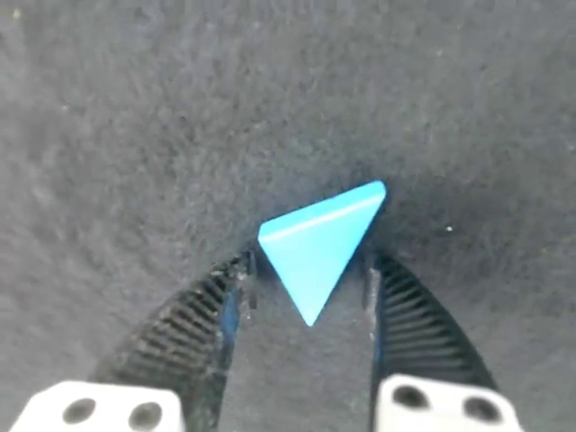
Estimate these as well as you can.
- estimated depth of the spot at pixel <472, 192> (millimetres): 107
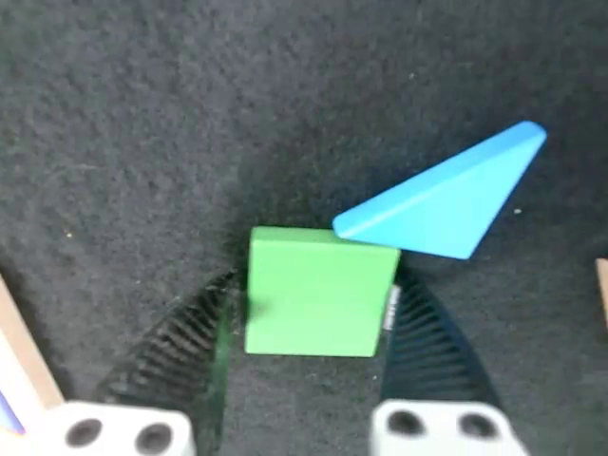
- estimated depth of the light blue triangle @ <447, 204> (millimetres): 106
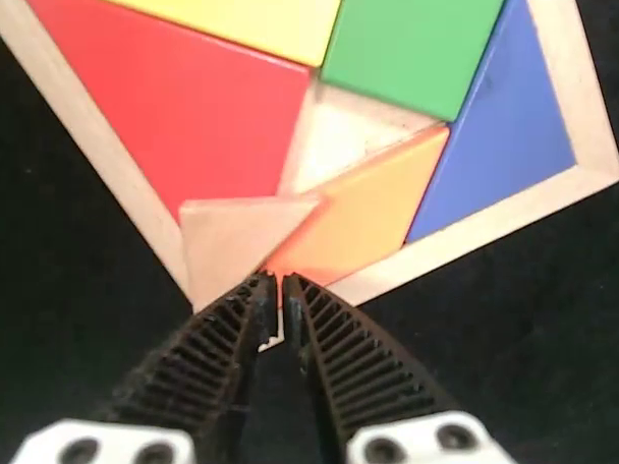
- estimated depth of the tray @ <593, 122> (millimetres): 120
